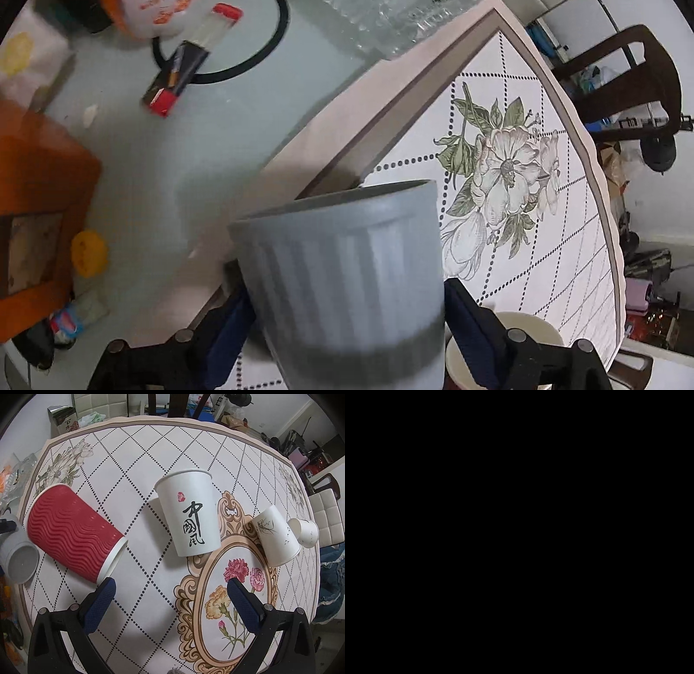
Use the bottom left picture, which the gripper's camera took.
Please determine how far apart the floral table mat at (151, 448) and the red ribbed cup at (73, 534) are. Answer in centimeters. 20.2 cm
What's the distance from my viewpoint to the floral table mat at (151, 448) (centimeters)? 20.0 cm
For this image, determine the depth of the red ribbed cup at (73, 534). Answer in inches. 3.8 in
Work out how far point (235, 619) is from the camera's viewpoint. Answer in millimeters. 173 mm
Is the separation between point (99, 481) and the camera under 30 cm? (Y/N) Y
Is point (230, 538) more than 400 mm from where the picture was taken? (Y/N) N
